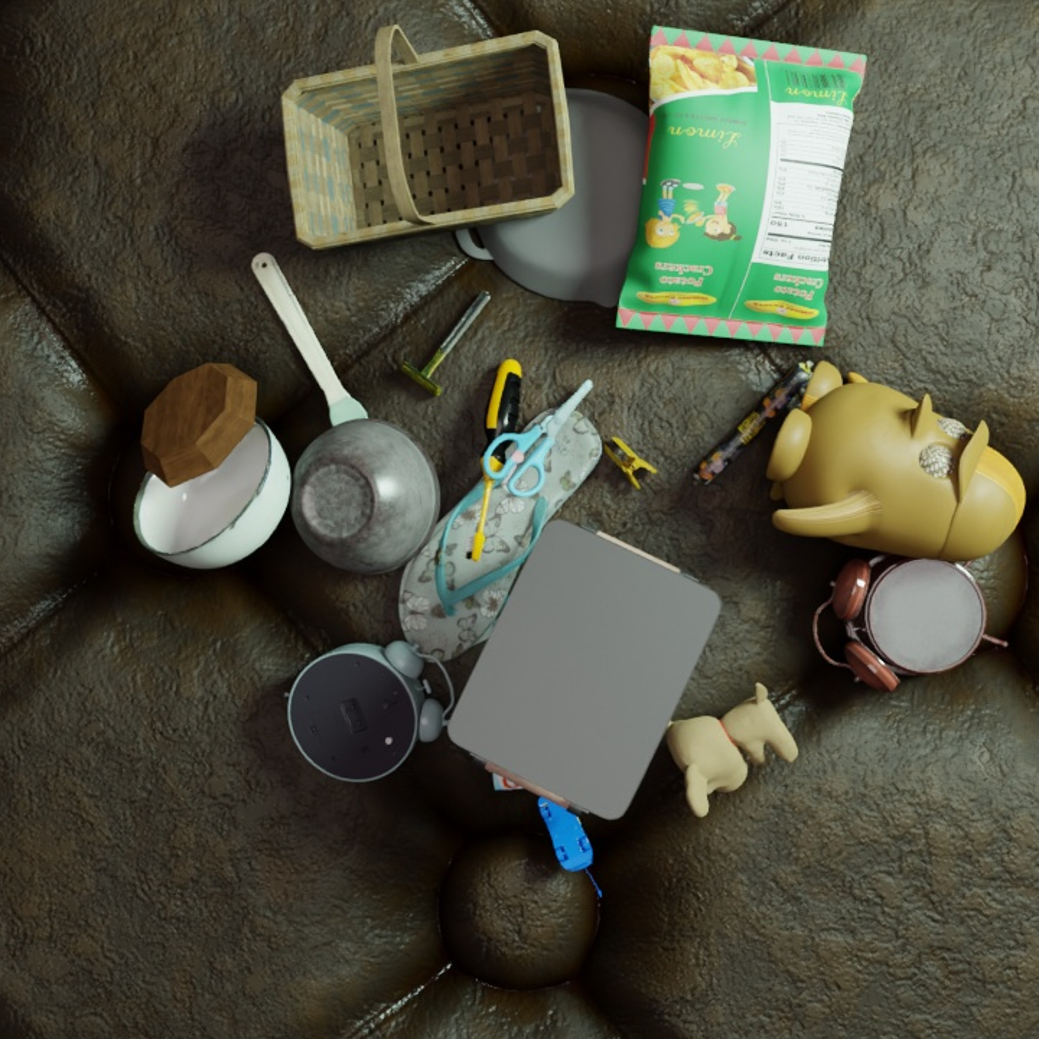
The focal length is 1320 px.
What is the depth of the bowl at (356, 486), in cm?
119.7
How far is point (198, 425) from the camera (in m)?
1.192
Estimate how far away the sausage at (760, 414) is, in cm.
120.9
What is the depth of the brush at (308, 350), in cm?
124.3
